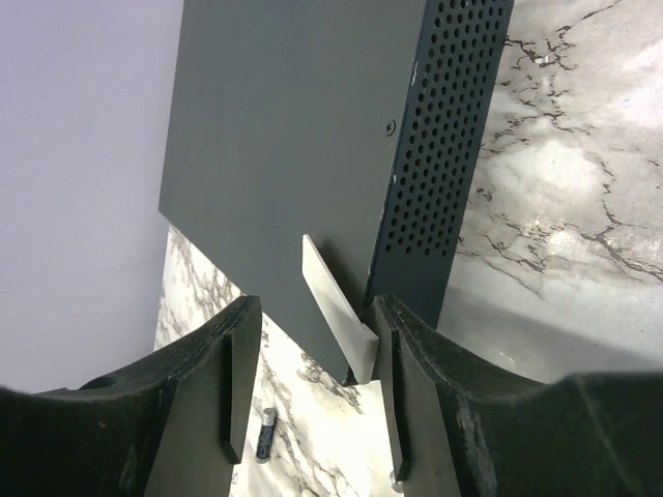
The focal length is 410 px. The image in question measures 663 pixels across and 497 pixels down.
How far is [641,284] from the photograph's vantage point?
115 millimetres

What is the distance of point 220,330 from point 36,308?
2.315 ft

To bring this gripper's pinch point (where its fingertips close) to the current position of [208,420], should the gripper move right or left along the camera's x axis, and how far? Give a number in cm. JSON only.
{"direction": "left", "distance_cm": 2.1}

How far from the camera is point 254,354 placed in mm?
134

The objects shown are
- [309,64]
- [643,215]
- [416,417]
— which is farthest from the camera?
[309,64]

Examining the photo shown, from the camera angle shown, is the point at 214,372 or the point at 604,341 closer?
the point at 214,372

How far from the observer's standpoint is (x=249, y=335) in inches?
4.96

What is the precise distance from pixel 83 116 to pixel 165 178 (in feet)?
0.79

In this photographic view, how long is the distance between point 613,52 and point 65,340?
0.80 metres

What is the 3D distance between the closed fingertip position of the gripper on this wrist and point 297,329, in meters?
0.05

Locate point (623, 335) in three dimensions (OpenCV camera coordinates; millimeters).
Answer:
(85, 25, 118)

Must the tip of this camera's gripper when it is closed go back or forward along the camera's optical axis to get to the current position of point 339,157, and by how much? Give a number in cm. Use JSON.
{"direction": "forward", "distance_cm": 2.2}

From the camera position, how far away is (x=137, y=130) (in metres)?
0.65

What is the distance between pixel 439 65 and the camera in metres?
0.14

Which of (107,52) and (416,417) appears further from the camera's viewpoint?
(107,52)

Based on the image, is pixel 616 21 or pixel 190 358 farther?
pixel 616 21

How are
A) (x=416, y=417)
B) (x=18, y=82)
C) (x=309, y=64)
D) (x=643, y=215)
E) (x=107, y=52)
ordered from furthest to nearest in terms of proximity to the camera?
1. (x=107, y=52)
2. (x=18, y=82)
3. (x=309, y=64)
4. (x=643, y=215)
5. (x=416, y=417)

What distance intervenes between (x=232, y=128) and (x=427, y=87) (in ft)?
0.61

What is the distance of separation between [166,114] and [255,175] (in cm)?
50.1

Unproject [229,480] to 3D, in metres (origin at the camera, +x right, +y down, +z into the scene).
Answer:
(-0.027, 0.059, 0.104)

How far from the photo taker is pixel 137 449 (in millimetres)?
57

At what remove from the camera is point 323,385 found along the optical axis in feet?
0.82

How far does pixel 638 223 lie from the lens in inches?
4.60

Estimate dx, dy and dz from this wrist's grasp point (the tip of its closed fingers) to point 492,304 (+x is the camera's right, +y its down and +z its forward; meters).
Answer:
(0.067, 0.001, 0.007)

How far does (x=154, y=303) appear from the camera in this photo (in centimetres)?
73.4

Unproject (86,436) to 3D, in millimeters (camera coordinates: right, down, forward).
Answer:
(-30, 23, 49)

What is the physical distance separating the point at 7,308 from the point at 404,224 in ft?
2.37
